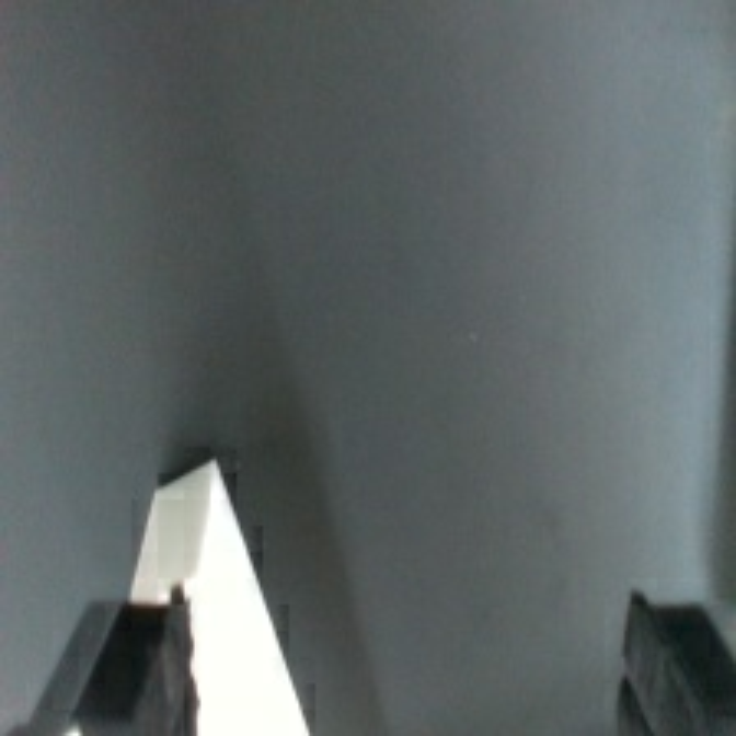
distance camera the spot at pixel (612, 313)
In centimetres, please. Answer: 15.9cm
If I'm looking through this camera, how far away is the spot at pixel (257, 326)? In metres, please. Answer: 0.151m
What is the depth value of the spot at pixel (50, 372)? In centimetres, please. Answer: 15.0cm
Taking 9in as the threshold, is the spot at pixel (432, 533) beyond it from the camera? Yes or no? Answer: no
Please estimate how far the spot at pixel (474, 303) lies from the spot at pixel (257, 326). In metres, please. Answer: 0.064m
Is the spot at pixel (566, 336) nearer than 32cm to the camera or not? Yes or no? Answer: yes
